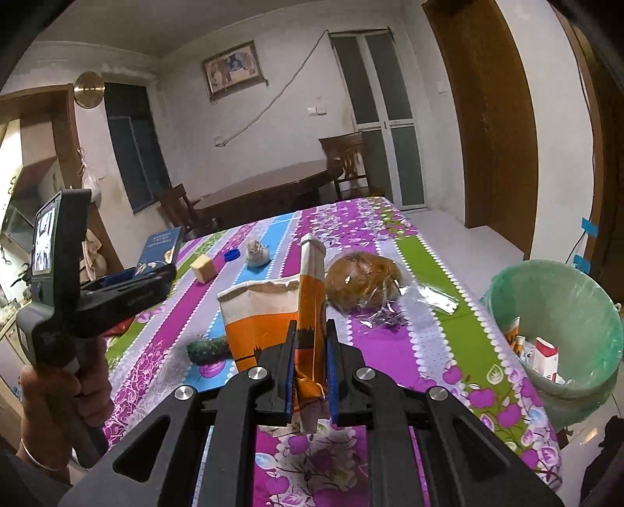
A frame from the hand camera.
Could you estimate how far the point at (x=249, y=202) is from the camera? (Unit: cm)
The depth is 130.1 centimetres.

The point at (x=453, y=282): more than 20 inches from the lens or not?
no

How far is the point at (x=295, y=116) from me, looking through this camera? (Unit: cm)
200.6 centimetres, roughly.

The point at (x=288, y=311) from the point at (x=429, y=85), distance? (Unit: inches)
I get 102.8 inches.

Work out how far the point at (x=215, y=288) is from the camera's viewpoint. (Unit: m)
Close to 0.406 metres.

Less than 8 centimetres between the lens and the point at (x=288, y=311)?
no

